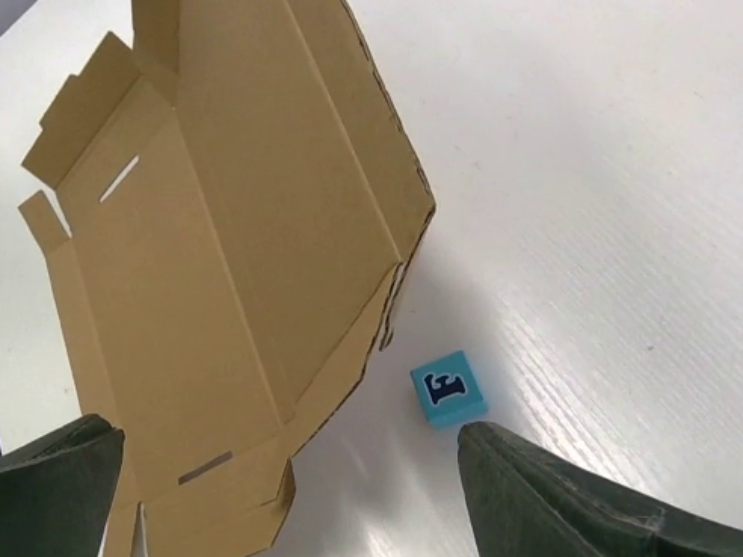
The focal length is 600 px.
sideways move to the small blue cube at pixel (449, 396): 8 centimeters right
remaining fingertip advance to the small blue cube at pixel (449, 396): 9 centimeters
